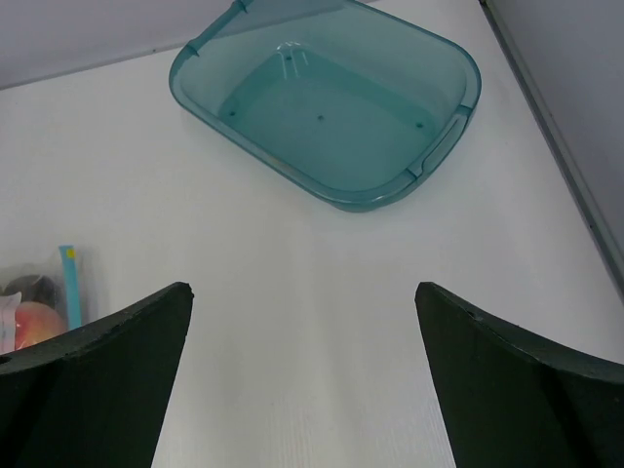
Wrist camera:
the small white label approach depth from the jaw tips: 13.0 centimetres
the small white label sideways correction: 32.4 centimetres left
